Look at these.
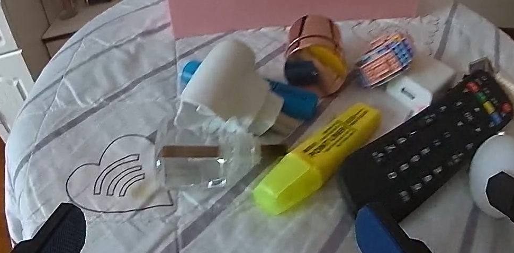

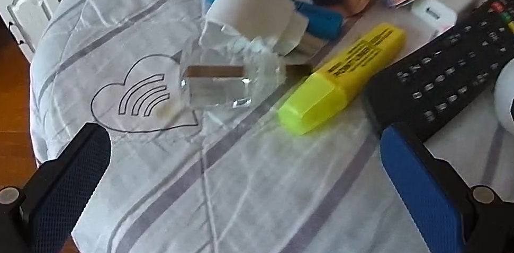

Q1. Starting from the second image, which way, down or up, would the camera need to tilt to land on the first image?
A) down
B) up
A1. B) up

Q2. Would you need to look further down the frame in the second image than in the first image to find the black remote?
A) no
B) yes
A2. A) no

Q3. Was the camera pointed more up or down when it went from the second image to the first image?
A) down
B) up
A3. B) up

